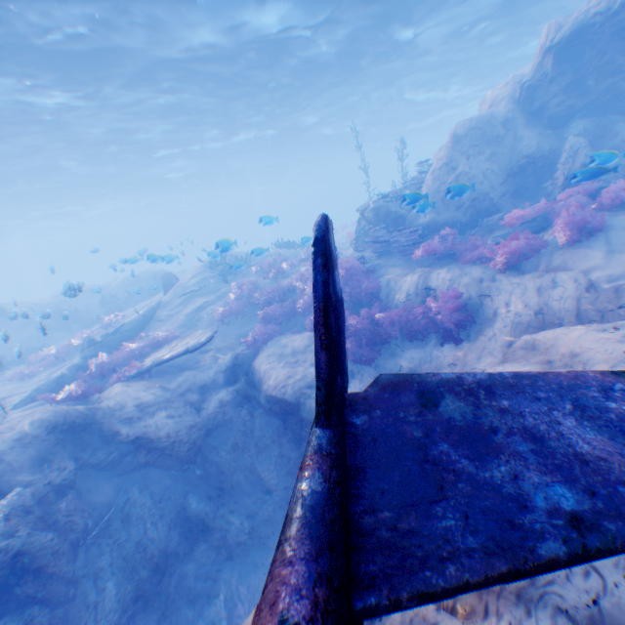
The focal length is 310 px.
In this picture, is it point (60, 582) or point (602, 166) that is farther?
point (602, 166)

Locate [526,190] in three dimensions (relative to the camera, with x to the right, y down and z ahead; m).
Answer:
(8.55, -4.85, 12.47)

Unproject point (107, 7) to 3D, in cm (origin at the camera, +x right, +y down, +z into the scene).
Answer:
(-749, -1117, 1144)

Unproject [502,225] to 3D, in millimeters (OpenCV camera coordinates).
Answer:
(6686, -3077, 11000)

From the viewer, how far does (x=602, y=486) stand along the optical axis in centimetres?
163

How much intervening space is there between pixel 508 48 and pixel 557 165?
2086cm

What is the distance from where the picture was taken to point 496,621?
2170mm

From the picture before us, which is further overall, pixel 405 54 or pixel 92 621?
pixel 405 54

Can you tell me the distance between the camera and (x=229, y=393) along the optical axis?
10109 mm

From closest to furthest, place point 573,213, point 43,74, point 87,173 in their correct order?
1. point 573,213
2. point 43,74
3. point 87,173

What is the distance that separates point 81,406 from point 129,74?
1633cm

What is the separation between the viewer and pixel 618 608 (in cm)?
206

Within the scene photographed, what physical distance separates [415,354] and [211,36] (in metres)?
16.8

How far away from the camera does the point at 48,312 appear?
13.2 m

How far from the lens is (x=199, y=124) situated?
24.0 metres

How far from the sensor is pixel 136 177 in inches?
1335

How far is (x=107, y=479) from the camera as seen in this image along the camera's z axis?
8.73m

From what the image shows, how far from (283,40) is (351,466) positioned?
20.5 metres

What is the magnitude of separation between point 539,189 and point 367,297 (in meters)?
8.16

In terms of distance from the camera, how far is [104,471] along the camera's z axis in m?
8.76

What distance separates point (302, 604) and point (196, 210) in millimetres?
80230

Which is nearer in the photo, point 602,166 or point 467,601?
point 467,601

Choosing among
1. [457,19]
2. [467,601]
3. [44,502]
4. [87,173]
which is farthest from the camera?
[87,173]
